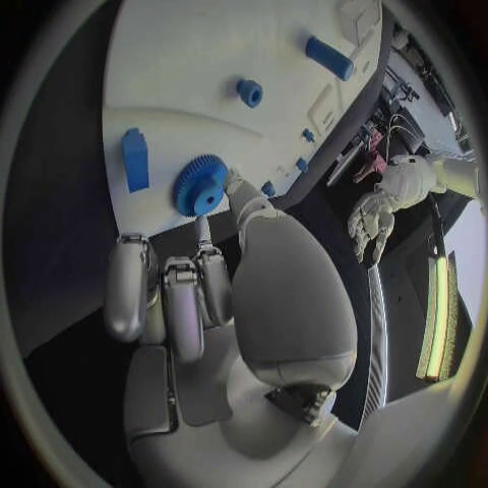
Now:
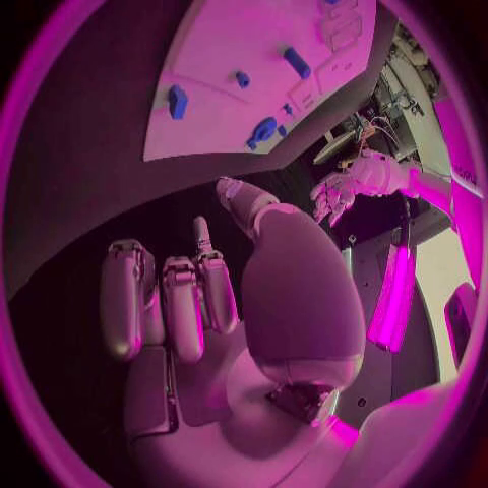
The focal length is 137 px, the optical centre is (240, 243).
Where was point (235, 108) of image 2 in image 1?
[242, 147]
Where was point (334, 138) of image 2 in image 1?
[344, 156]
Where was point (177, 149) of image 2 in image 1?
[168, 222]
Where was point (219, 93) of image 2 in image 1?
[212, 126]
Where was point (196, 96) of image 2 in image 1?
[173, 138]
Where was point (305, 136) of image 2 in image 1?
[322, 163]
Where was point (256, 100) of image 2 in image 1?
[271, 129]
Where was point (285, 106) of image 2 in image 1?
[304, 133]
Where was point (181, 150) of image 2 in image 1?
[174, 222]
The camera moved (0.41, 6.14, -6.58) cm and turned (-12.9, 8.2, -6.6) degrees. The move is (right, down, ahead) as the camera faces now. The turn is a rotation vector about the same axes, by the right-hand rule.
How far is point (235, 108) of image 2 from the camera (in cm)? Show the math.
Match in image 1: (242, 147)
Lens distortion: too large to triangulate
Depth ≈ 17.6 cm
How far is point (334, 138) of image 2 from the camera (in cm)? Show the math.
Match in image 1: (344, 156)
Lens distortion: too large to triangulate
Depth ≈ 118.1 cm
